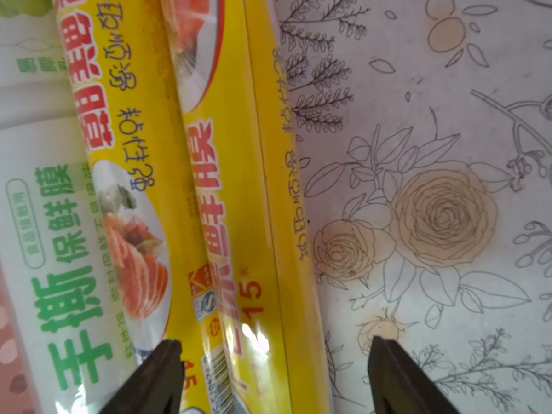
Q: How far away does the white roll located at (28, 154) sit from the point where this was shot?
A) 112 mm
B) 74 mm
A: A) 112 mm
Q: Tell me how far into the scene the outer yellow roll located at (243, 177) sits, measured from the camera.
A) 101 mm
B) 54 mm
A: A) 101 mm
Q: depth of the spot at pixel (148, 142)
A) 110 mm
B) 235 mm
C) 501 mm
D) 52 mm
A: A) 110 mm
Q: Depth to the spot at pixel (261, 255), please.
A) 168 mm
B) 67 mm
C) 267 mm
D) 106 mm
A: D) 106 mm
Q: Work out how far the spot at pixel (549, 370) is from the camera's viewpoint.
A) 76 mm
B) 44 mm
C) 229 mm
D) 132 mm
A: D) 132 mm
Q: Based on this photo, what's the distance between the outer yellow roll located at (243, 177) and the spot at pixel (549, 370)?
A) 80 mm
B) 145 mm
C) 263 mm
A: B) 145 mm
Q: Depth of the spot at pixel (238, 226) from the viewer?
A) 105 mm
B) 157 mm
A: A) 105 mm
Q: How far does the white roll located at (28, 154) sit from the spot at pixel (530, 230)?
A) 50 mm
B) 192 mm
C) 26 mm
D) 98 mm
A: B) 192 mm
